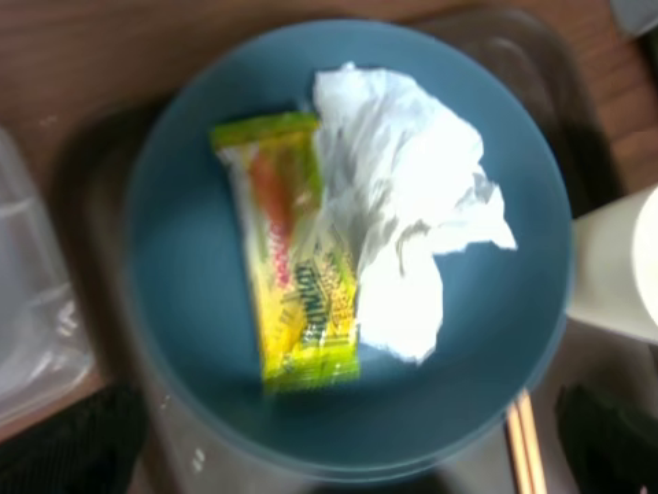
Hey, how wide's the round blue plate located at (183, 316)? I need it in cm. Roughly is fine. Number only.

20

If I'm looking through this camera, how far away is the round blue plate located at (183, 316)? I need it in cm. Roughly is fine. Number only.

20

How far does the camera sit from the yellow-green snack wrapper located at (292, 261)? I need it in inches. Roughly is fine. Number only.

8

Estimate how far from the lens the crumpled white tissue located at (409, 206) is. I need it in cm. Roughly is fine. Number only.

21

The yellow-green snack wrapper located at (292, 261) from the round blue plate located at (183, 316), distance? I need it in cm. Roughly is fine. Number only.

6

